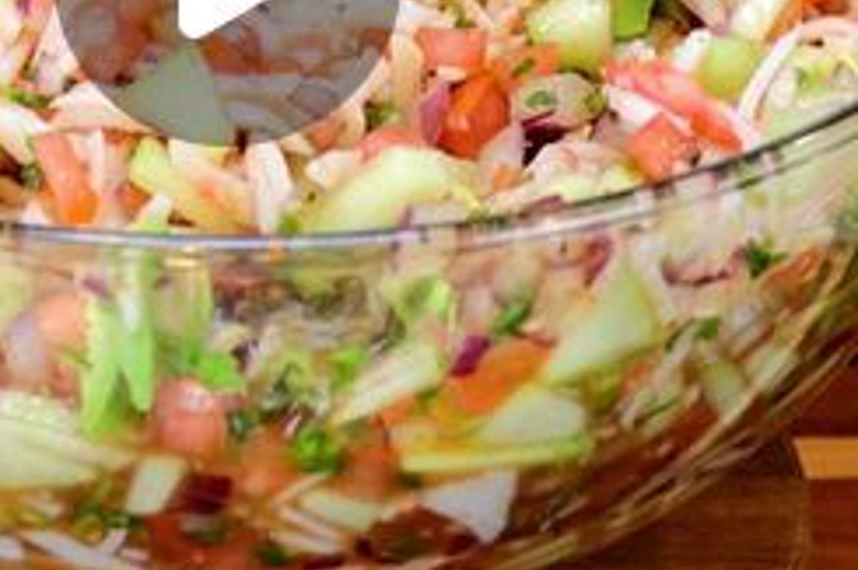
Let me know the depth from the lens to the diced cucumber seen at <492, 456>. 83.5 centimeters.
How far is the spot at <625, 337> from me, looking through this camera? 82.8 centimeters.
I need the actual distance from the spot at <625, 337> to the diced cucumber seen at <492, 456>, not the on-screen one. 3.7 centimeters.
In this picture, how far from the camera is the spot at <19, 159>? 88.3 centimeters.
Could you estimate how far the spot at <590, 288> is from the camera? 81.6 centimeters.
